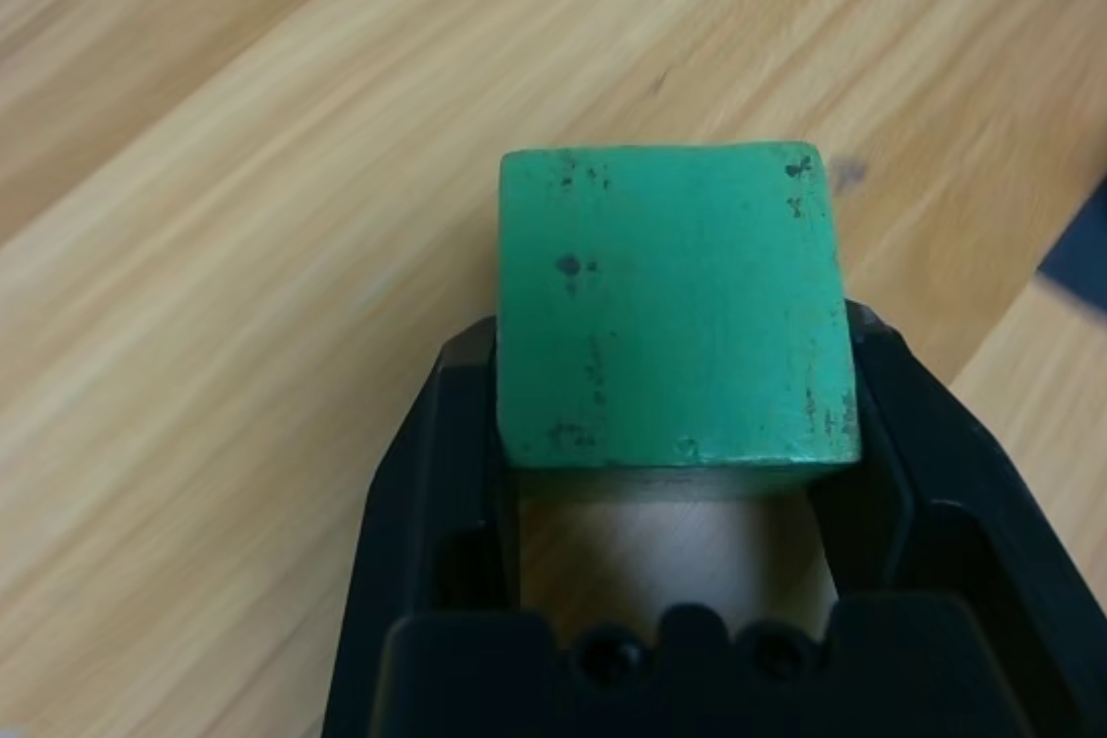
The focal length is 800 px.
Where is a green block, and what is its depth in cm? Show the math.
Pixel: (674, 307)
Endpoints: (498, 325), (845, 315)
Size in pixels = √((845 - 498)² + (325 - 315)²) = 347 px
True size ≈ 4.3 cm
Depth = focal length × true size / size in pixels = 800 × 4.3 / 347 = 9.9 cm
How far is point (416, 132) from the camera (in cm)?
16.9
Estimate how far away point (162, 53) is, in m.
0.177
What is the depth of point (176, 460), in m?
0.145
